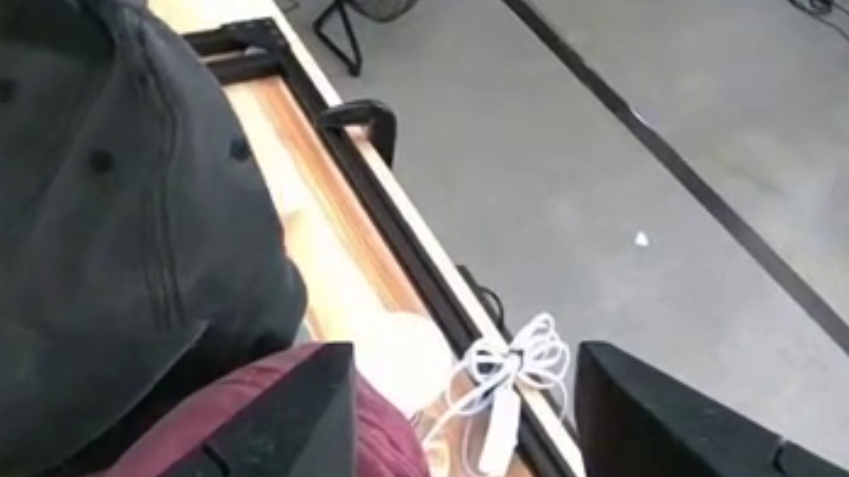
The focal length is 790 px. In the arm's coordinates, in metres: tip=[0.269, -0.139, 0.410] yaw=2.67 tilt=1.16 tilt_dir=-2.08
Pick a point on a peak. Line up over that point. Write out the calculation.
Peak: at (113, 23)
Going straight down, the gripper lands: below the picture
Gap right in the picture ≈ -0.117 m
Gap up in the picture ≈ 0.209 m
Picture right, in the arm's axes = (cos(yaw), sin(yaw)) = (cos(2.67), sin(2.67)) = (-0.891, 0.454)
Picture up, in the arm's axes = (-sin(yaw), cos(yaw)) = (-0.454, -0.891)
Move = gap right × picture right + gap up × picture up = -0.117 × (-0.891, 0.454) + 0.209 × (-0.454, -0.891) = (0.009, -0.239) m
Target = tip + move = (0.269, -0.139) + (0.009, -0.239) = (0.278, -0.378) m
Distance to move = √(0.009² + (-0.239)²) = 0.239 m
Lined up to begin with (within 0.02 m)? 0.239 ≥ 0.02, so no
